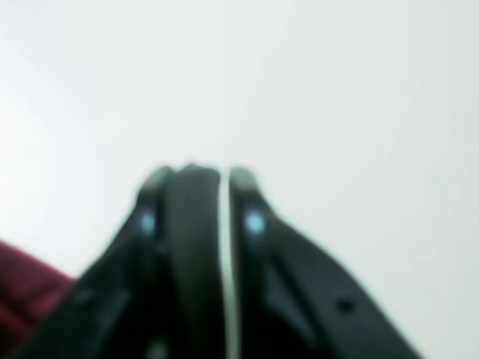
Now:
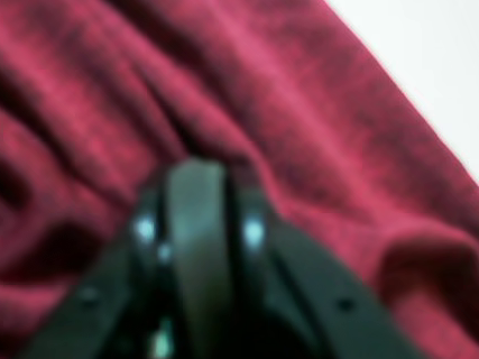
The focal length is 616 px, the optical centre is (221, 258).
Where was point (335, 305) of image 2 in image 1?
on the gripper
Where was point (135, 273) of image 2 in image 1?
on the gripper
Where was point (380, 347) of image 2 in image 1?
on the gripper
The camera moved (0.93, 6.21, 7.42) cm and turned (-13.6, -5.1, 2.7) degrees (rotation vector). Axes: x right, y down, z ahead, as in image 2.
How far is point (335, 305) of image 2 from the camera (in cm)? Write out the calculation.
Same point in image 1: it moves with the camera, so can't triangulate
Depth: about 8.3 cm
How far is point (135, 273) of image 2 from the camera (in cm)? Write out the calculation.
Same point in image 1: it moves with the camera, so can't triangulate
Depth: about 9.2 cm
